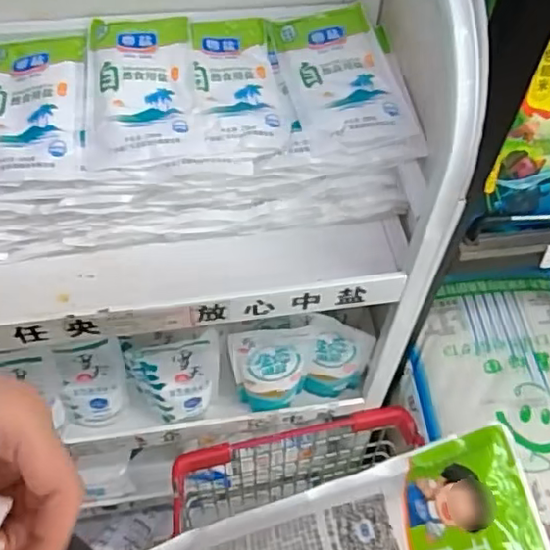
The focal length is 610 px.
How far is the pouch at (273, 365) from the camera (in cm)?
80.7
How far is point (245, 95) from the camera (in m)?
0.61
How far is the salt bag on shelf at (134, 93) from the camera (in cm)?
61.8
